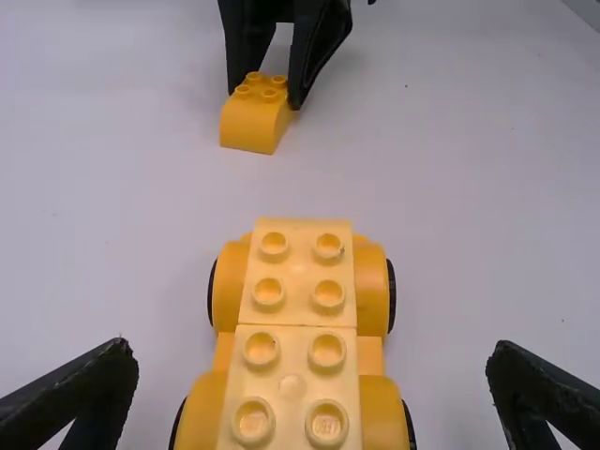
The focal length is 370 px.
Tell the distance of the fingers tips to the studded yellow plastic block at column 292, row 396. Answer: 0.5 inches
